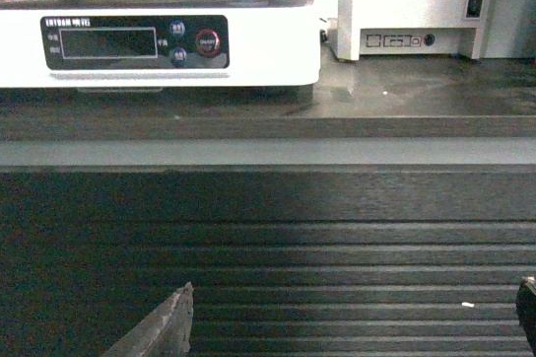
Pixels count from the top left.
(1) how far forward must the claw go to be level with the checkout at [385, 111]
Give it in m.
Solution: 0.22
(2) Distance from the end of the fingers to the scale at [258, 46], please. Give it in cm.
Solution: 23
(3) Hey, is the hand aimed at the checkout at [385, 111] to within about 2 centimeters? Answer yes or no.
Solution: No.
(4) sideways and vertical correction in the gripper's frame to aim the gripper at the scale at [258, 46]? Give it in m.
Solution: left by 0.05 / up by 0.03
